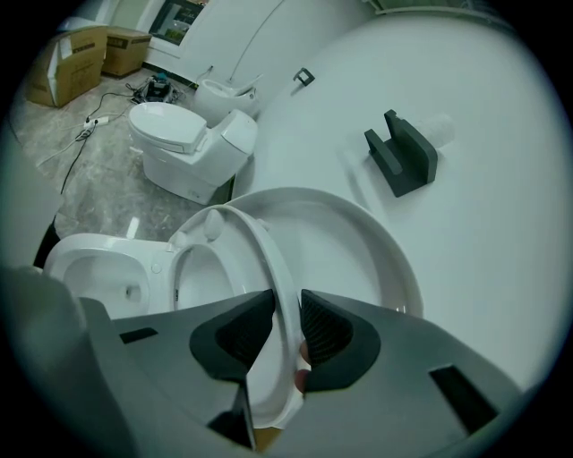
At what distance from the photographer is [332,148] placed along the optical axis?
0.428 metres

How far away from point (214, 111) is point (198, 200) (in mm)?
1017

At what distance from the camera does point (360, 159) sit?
341 millimetres

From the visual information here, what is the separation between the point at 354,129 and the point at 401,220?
0.351 metres

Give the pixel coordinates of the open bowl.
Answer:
(99,269)

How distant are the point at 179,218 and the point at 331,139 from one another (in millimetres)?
1007

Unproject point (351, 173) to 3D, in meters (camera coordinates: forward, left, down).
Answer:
(0.354, -0.188, -0.152)

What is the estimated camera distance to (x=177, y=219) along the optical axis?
0.781m

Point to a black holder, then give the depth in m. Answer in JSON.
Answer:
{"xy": [402, 153], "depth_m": 0.224}

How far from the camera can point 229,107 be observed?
107.3 cm

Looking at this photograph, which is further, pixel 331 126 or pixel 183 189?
pixel 183 189

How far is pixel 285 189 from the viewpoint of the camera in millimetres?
156

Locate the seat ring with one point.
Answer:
(255,242)

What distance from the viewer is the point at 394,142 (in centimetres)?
25.8

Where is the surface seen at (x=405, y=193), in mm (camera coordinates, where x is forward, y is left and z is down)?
(236, -260, -70)

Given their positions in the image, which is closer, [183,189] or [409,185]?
[409,185]

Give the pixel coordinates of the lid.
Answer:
(358, 251)

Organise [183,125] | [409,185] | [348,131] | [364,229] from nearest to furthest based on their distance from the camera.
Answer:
[364,229], [409,185], [348,131], [183,125]

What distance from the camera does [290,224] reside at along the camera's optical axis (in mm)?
166

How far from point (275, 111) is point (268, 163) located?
734mm

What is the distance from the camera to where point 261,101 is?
1.280 meters
